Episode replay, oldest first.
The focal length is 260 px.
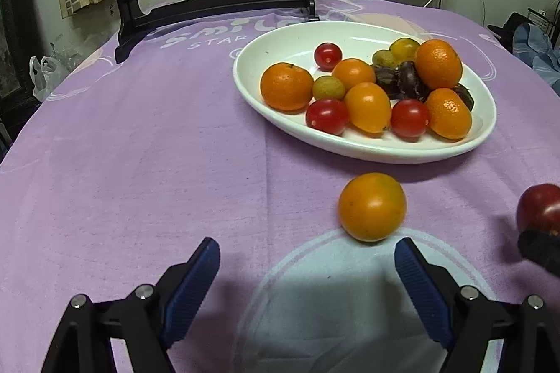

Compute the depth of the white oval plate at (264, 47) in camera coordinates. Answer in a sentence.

The distance from the camera to the white oval plate at (264, 47) is 26 cm.

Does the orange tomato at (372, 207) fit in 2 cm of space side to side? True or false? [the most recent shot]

False.

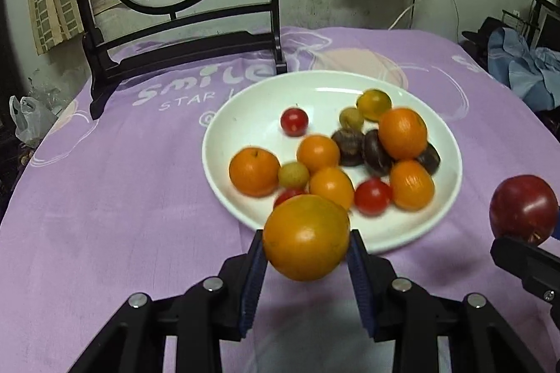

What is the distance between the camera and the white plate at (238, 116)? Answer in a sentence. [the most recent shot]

The distance from the camera to the white plate at (238, 116) comes out to 28 cm.

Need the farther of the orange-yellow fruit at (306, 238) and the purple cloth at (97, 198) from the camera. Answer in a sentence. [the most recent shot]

Of the orange-yellow fruit at (306, 238) and the purple cloth at (97, 198), the one farther from the camera is the purple cloth.

